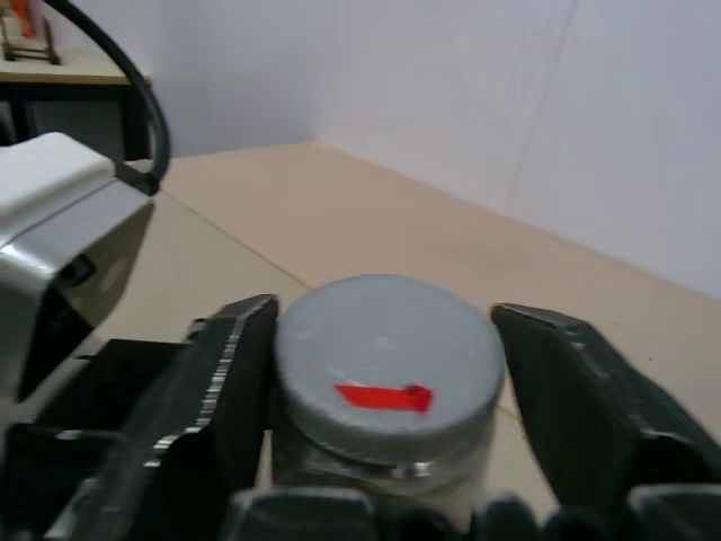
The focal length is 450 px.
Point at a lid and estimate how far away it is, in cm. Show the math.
Position in the image: (390, 361)
Opposite edges: (278, 369), (503, 369)
Apparent size = 503 − 278 = 225 px
Physical size ≈ 4.1 cm
Distance = focal length × physical size / apparent size = 450 × 4.1 / 225 = 8.2 cm
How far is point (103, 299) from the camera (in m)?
0.108
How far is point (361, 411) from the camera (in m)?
0.073
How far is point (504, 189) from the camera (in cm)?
63.6
